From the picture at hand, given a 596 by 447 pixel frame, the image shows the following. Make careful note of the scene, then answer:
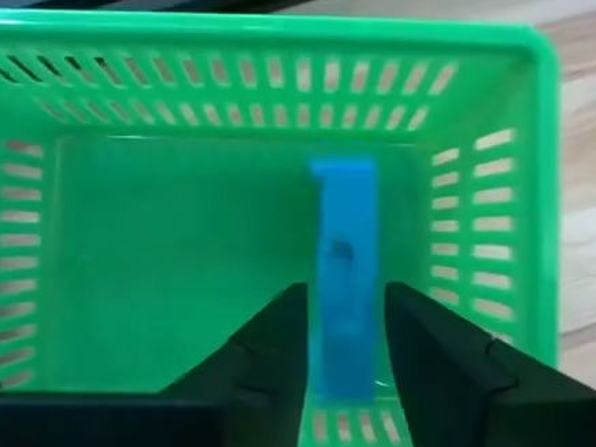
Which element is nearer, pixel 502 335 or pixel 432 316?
pixel 432 316

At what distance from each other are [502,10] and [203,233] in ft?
0.413

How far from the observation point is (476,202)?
0.386ft

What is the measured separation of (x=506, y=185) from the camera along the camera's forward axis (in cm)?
10.3

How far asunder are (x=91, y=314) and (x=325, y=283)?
0.278 feet

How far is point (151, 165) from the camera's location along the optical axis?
14.7 cm

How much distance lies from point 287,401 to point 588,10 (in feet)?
0.535

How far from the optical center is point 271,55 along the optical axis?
97mm

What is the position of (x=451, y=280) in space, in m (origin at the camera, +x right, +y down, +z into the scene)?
(0.045, 0.017, 0.129)

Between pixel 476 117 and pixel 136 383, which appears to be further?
pixel 136 383

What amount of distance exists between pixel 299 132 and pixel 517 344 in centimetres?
8.5

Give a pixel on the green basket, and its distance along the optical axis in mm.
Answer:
(47, 246), 144 mm

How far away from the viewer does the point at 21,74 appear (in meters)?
0.110

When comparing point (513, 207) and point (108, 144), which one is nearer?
point (513, 207)

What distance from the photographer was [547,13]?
0.147m

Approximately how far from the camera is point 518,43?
9.0 cm

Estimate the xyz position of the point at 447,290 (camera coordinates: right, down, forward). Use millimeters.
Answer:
(45, 20, 133)

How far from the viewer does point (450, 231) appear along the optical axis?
13.1 centimetres
